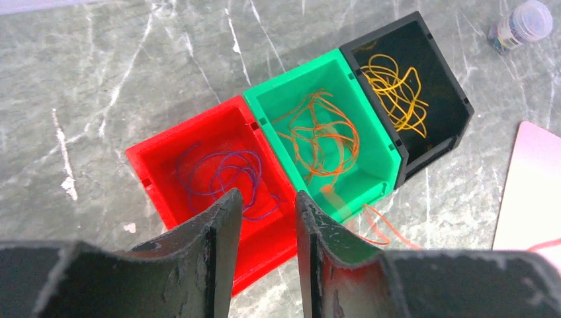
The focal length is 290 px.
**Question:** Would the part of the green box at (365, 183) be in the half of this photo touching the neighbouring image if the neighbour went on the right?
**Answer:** Yes

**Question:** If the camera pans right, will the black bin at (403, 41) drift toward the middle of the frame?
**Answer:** Yes

